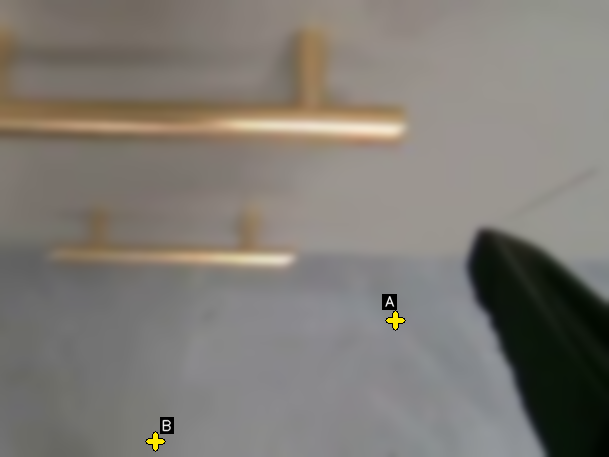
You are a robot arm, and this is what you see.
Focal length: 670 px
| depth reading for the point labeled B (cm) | 58 |
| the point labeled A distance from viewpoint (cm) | 64 |
